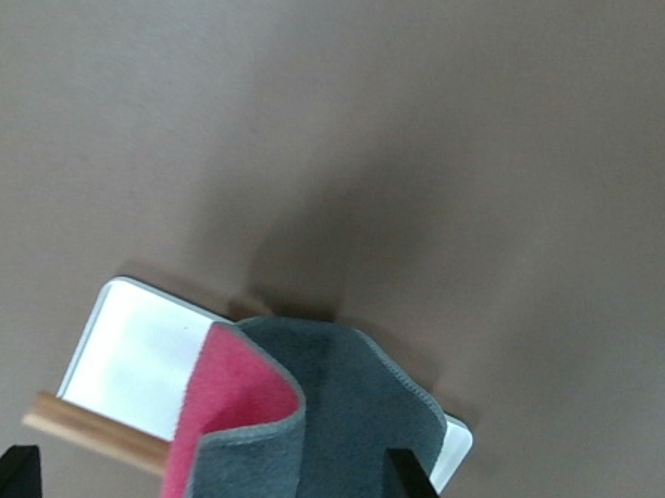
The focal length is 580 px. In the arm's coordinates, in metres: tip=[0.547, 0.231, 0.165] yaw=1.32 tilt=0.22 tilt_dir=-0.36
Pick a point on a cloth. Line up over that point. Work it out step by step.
Cloth: pixel (298, 404)
Going straight down, the gripper lands at: (239, 260)
Offset right in the image ≈ 0.026 m
Offset up in the image ≈ -0.022 m
Image right, in the arm's axes = (cos(yaw), sin(yaw)) = (cos(1.32), sin(1.32)) = (0.248, 0.969)
Image up, in the arm's axes = (-sin(yaw), cos(yaw)) = (-0.969, 0.248)
Move = offset right × image right + offset up × image up = 0.026 × (0.248, 0.969) + (-0.022) × (-0.969, 0.248) = (0.028, 0.020) m
Goal = tip + move = (0.547, 0.231) + (0.028, 0.020) = (0.575, 0.251) m
Distance to move = √(0.028² + 0.020²) = 0.034 m
Lined up to begin with (within 0.02 m)? 0.034 ≥ 0.02, so no
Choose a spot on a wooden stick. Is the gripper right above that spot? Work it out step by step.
Wooden stick: pixel (112, 438)
Going straight down, the gripper lands at: (239, 260)
Offset right in the image ≈ -0.051 m
Offset up in the image ≈ -0.044 m
Image right, in the arm's axes = (cos(yaw), sin(yaw)) = (cos(1.32), sin(1.32)) = (0.248, 0.969)
Image up, in the arm's axes = (-sin(yaw), cos(yaw)) = (-0.969, 0.248)
Move = offset right × image right + offset up × image up = -0.051 × (0.248, 0.969) + (-0.044) × (-0.969, 0.248) = (0.030, -0.060) m
Goal = tip + move = (0.547, 0.231) + (0.030, -0.060) = (0.577, 0.171) m
Distance to move = √(0.030² + (-0.060)²) = 0.067 m
Lined up (within 0.02 m)? 0.067 ≥ 0.02, so no
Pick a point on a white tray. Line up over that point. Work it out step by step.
White tray: pixel (138, 349)
Going straight down, the gripper lands at: (239, 260)
Offset right in the image ≈ -0.060 m
Offset up in the image ≈ -0.052 m
Image right, in the arm's axes = (cos(yaw), sin(yaw)) = (cos(1.32), sin(1.32)) = (0.248, 0.969)
Image up, in the arm's axes = (-sin(yaw), cos(yaw)) = (-0.969, 0.248)
Move = offset right × image right + offset up × image up = -0.060 × (0.248, 0.969) + (-0.052) × (-0.969, 0.248) = (0.036, -0.071) m
Goal = tip + move = (0.547, 0.231) + (0.036, -0.071) = (0.583, 0.160) m
Distance to move = √(0.036² + (-0.071)²) = 0.080 m
Lined up to begin with (within 0.02 m)? 0.080 ≥ 0.02, so no
